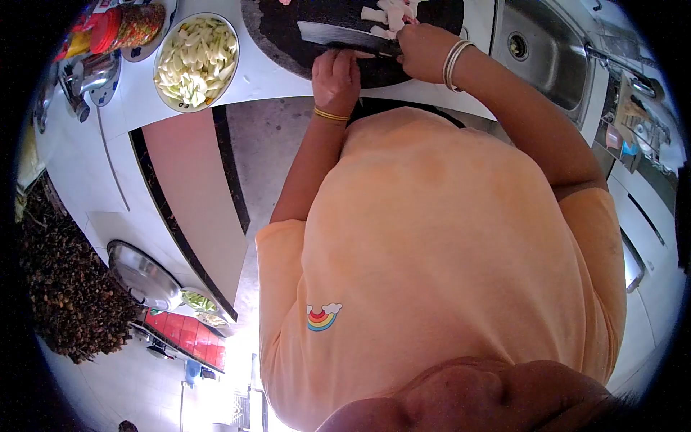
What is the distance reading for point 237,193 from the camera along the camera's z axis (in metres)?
1.323

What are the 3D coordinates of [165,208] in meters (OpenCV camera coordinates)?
(-0.607, -0.031, 0.516)

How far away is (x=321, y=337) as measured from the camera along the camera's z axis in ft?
0.526

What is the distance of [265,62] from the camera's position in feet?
1.020

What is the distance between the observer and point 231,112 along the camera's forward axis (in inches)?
39.39

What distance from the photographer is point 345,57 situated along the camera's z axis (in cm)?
26.1

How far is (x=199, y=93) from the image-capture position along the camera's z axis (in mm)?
277

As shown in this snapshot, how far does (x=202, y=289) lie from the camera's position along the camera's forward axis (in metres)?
0.743

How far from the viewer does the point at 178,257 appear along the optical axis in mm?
617

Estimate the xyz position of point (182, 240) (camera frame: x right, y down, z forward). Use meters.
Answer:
(-0.634, 0.083, 0.629)

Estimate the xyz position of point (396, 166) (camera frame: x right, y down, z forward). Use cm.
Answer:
(3.8, -4.5, 19.0)

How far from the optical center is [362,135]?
1.047 ft
